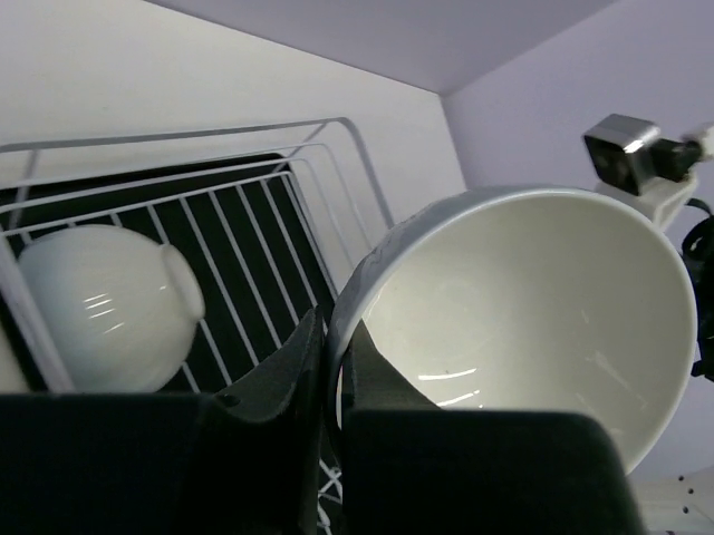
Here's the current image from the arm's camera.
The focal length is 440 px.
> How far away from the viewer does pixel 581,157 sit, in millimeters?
817
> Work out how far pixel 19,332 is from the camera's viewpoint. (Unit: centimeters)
28
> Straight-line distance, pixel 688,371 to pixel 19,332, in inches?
14
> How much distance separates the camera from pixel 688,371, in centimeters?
15
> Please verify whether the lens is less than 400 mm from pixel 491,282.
Yes
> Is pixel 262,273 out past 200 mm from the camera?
Yes
